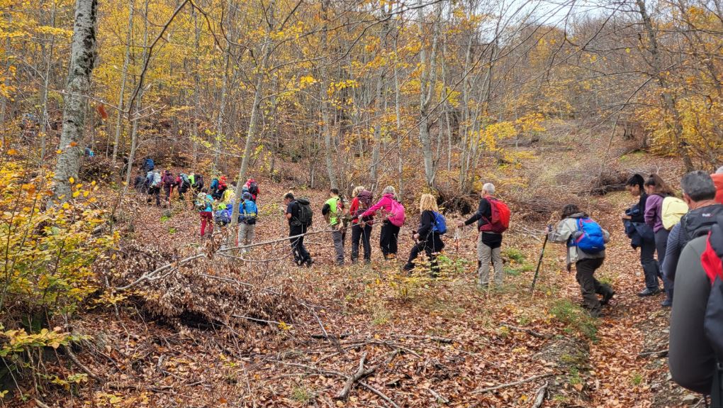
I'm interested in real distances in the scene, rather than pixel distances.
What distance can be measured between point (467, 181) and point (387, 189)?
26.5ft

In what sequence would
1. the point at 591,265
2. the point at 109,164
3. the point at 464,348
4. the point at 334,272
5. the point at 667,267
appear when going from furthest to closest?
the point at 109,164 > the point at 334,272 > the point at 591,265 > the point at 464,348 > the point at 667,267

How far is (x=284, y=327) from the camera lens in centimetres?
515

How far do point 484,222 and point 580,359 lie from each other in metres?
2.71

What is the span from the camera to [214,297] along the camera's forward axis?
5621 mm

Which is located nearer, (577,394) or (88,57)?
(577,394)

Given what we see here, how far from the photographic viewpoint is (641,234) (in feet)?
21.8

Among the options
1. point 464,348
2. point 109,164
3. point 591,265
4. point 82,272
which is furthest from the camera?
point 109,164

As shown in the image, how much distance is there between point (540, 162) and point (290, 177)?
14.8 m

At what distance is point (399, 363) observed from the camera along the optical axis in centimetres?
472

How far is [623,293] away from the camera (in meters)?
7.37

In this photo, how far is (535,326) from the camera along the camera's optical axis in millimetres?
5844

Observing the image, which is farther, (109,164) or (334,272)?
(109,164)

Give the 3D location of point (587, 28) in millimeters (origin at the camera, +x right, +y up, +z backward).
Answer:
(2431, 1893, -4324)

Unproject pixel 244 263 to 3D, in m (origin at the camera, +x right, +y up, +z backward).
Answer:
(-1.91, -0.97, -6.54)

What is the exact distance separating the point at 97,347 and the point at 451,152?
57.1 feet

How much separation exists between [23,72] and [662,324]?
2392 centimetres

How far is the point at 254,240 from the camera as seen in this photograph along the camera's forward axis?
11492 millimetres

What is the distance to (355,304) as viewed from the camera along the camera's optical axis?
21.7 ft

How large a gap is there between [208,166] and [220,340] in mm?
14991

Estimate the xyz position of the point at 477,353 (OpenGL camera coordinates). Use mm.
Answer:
(1478, -1898, -5121)

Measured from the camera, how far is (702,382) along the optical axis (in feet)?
5.68

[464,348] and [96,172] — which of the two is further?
[96,172]
